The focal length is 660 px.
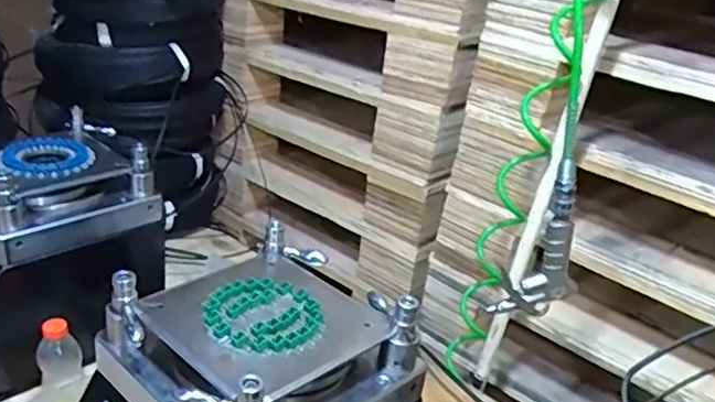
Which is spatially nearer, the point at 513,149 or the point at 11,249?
the point at 11,249

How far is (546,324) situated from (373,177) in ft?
1.240

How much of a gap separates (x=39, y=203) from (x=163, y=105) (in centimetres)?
41.6

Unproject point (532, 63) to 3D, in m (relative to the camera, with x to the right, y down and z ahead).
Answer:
(0.231, -0.183, 0.923)

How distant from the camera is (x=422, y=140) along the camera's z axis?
3.497 feet

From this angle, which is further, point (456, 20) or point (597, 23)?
point (456, 20)

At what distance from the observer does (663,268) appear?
868mm

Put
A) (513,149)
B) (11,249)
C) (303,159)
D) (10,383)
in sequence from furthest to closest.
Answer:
(303,159) > (513,149) > (10,383) > (11,249)

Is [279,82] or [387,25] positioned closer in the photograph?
[387,25]

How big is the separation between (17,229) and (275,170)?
66.1cm

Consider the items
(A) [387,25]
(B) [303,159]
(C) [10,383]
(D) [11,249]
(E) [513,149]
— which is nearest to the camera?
(D) [11,249]

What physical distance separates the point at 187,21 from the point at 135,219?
466mm

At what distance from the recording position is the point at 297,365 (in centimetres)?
52.0

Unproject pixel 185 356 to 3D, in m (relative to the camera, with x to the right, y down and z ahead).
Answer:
(-0.135, 0.123, 0.506)

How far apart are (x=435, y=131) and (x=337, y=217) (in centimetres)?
30.1

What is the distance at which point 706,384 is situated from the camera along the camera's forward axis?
2.914 feet

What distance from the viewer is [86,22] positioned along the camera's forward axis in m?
1.095

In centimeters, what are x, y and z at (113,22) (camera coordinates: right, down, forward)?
(-40.8, -29.8, 108.6)

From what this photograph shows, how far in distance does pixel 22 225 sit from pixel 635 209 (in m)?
0.873

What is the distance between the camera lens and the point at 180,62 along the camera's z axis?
1136mm

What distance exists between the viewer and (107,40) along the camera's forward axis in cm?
110.3

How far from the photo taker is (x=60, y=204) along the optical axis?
0.796 metres

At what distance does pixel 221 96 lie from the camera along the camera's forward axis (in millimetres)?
1279
